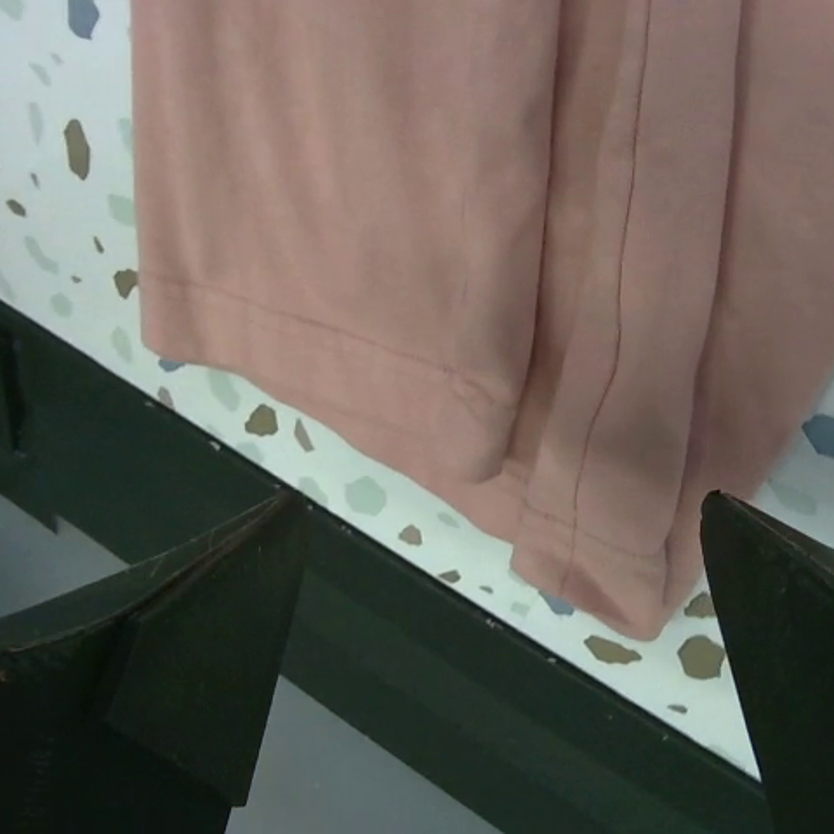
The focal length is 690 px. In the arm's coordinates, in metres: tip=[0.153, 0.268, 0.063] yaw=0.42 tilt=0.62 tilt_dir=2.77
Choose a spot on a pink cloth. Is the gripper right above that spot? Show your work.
Pink cloth: at (558, 251)
Spot straight below the gripper: (580, 428)
Offset right in the image ≈ -0.011 m
Offset up in the image ≈ 0.046 m
Image right, in the arm's axes = (cos(yaw), sin(yaw)) = (cos(0.42), sin(0.42)) = (0.913, 0.408)
Image up, in the arm's axes = (-sin(yaw), cos(yaw)) = (-0.408, 0.913)
Move = offset right * image right + offset up * image up = -0.011 * (0.913, 0.408) + 0.046 * (-0.408, 0.913) = (-0.029, 0.038) m
New position = tip + move = (0.153, 0.268) + (-0.029, 0.038) = (0.124, 0.306) m
Length of the move = sqrt((-0.029)^2 + 0.038^2) = 0.048 m
Lined up (within 0.02 m)? 0.048 >= 0.02, so no
